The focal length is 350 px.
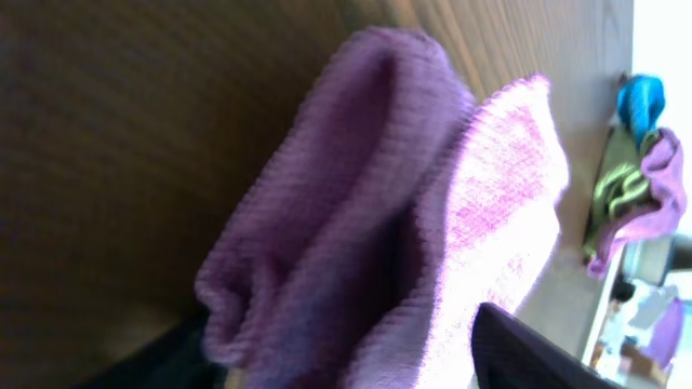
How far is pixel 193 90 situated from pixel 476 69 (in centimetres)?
13.9

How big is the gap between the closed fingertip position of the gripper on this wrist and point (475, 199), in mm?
49

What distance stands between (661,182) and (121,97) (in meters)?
0.593

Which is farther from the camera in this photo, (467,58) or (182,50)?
(467,58)

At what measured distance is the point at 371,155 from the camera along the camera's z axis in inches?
3.37

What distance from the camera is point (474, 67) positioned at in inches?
6.61

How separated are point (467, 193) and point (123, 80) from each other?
8.3 centimetres

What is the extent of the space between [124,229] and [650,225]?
61.4cm

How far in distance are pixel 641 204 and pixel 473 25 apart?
467mm

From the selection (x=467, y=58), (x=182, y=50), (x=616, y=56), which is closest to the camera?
(x=182, y=50)

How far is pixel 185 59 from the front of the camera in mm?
75

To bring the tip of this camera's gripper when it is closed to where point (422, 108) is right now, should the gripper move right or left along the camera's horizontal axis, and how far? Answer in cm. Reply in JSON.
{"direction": "right", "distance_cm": 1.8}

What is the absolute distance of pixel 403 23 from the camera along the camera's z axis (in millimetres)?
124

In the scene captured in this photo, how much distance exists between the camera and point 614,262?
107.0cm

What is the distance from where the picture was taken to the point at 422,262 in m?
0.090

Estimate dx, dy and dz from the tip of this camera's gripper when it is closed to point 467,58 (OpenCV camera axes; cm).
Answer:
(5.6, -9.7, 6.6)

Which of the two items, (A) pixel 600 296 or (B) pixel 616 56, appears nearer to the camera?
(B) pixel 616 56

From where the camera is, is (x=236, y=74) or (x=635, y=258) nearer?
(x=236, y=74)

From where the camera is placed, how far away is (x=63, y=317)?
6.9 cm

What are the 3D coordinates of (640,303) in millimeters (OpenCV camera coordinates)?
(951, 350, 1131)

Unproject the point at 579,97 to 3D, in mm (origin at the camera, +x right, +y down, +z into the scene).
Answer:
(217, -92, 327)

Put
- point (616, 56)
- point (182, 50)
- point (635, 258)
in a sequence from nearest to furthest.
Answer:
point (182, 50), point (616, 56), point (635, 258)

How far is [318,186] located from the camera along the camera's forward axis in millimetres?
86

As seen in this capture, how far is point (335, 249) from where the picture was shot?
0.084 metres

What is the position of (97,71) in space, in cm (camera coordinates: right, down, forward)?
(-4.7, -2.3, 6.5)

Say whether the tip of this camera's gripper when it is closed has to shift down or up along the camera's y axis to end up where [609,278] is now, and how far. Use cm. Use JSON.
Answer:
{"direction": "down", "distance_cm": 21.6}

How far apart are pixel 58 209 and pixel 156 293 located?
2.8cm
